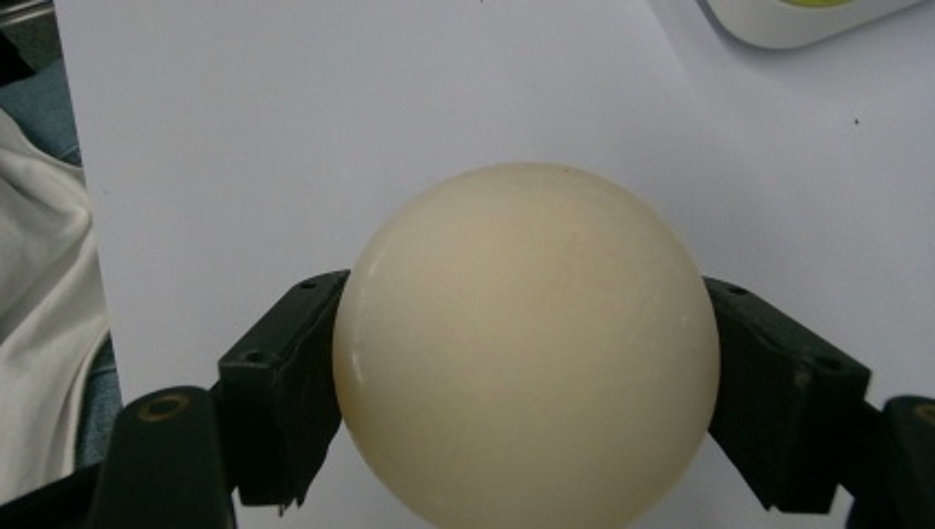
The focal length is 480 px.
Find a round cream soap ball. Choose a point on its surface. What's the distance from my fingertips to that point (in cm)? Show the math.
Where the fingertips would meet: pixel (504, 292), depth ≈ 11.2 cm
Round cream soap ball: pixel (528, 331), depth ≈ 7.3 cm
Ahead = object depth - fingertip depth = 7.3 - 11.2 = -3.9 cm
Right of the fingertips ≈ 0.0 cm
Down from the fingertips ≈ 0.4 cm
Distance = √(ahead² + right² + down²) = √((-3.9)² + 0.0² + 0.4²) = 3.9 cm
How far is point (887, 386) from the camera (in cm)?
14.2
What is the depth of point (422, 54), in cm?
18.1
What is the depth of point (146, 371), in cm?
16.0
